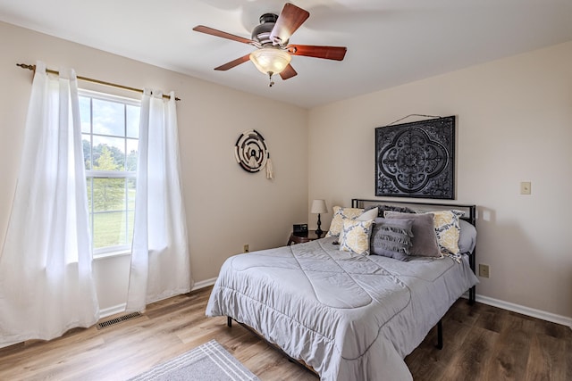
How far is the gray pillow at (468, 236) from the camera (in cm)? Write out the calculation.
Endpoints: (466, 220), (464, 254)
Actual size ≈ 31.1 cm
Size in pixels = √((466 − 464)² + (254 − 220)²) = 34 px
Focal length ≈ 280 px
Distance = focal length × actual size ÷ size in pixels = 280 × 31.1 ÷ 34 = 256.1 cm
